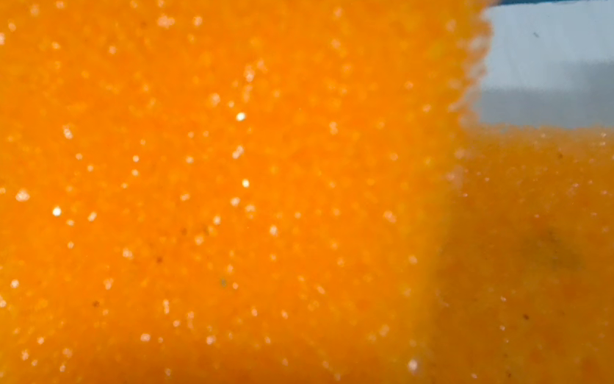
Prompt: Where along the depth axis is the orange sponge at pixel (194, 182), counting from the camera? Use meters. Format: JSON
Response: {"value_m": 0.058}

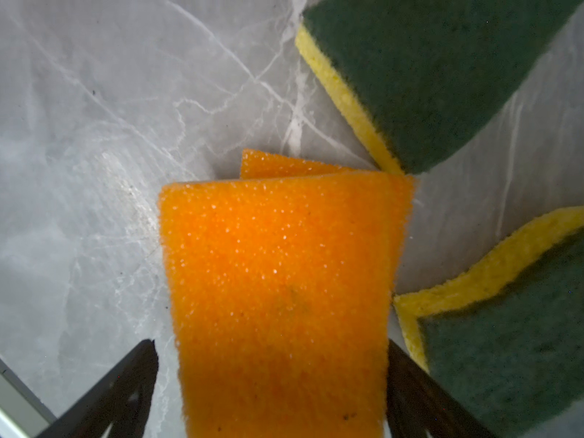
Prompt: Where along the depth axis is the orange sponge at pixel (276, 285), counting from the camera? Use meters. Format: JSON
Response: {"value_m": 0.071}

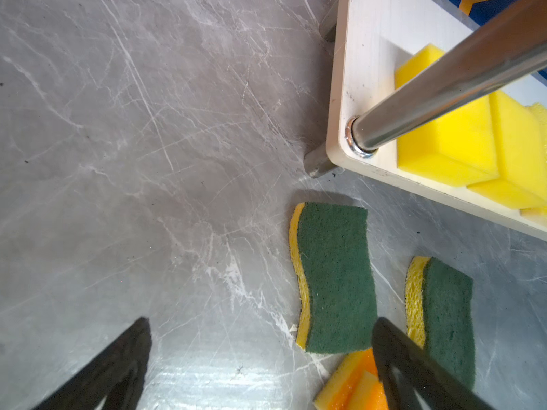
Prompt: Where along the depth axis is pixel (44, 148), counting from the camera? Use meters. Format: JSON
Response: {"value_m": 0.147}

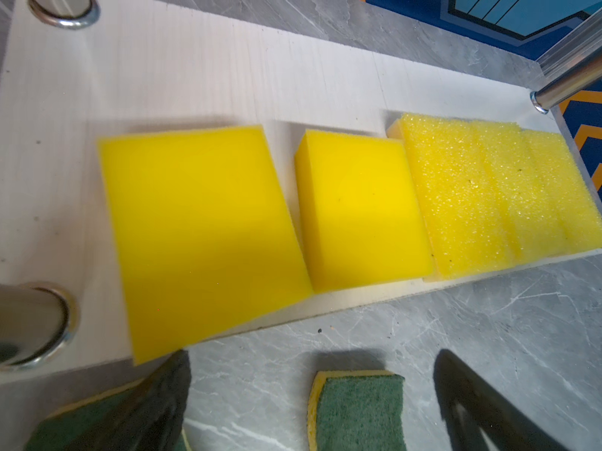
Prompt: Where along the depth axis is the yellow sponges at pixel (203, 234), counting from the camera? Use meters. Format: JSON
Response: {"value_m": 0.108}

